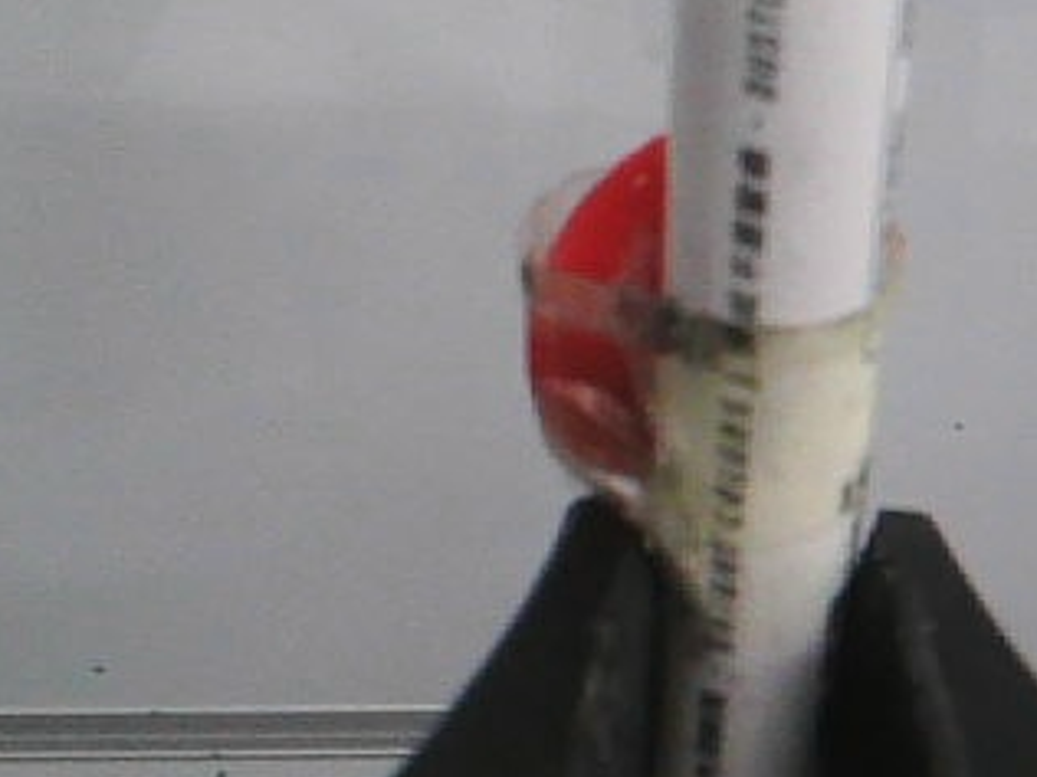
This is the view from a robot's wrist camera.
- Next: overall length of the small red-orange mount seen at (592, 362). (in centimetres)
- approximately 2.1 cm
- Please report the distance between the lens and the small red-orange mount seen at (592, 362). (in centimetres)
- approximately 10.6 cm
